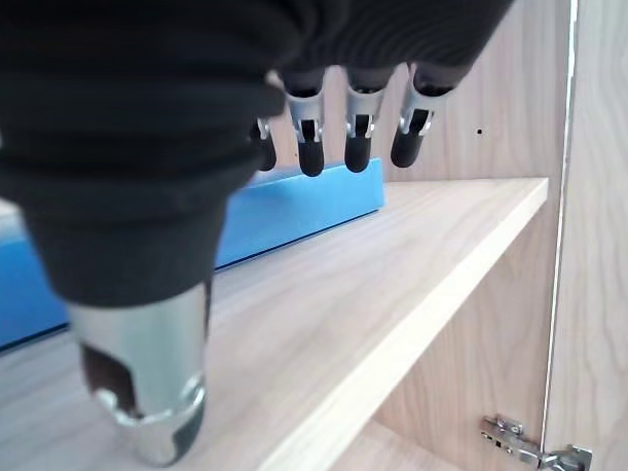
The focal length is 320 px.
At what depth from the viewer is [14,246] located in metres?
0.116

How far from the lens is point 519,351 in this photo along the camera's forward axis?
0.343m

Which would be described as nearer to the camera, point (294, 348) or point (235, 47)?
point (235, 47)

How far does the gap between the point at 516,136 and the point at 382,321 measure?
26.8 cm

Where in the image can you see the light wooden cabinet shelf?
(391, 289)

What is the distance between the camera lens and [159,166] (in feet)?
0.157

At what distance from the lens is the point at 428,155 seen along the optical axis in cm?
35.9

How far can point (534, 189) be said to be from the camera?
0.261 metres

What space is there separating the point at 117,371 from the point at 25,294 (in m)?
0.101

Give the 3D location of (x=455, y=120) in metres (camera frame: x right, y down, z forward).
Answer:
(0.137, -0.110, 0.332)

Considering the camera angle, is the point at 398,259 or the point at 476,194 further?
the point at 476,194

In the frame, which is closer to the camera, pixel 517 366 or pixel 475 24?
pixel 475 24

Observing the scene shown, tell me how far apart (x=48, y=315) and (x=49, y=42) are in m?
0.127

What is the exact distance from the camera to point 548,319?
1.039 feet

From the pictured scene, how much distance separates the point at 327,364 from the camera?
94mm

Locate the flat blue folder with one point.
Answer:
(288, 212)

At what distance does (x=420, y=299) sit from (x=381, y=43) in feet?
0.282

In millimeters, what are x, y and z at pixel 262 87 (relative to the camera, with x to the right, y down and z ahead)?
(-9, -26, 58)

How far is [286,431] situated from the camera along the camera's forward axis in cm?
7.3
